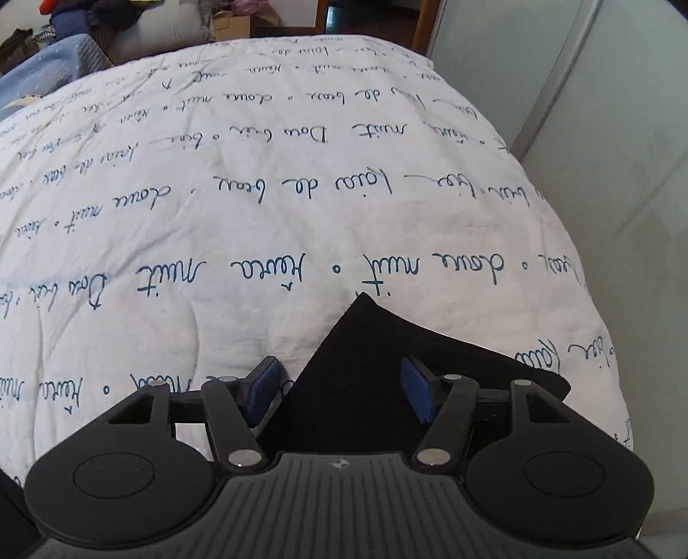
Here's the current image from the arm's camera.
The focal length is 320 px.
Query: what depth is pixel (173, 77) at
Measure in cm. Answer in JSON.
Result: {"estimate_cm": 29.6}
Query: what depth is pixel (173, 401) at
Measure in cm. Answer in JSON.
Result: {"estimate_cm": 7.9}
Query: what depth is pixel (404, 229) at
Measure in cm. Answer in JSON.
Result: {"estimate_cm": 20.1}
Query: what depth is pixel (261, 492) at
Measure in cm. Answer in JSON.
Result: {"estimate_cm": 4.8}
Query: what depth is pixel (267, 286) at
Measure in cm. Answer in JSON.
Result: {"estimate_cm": 17.4}
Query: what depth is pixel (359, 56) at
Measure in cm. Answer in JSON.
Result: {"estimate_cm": 34.2}
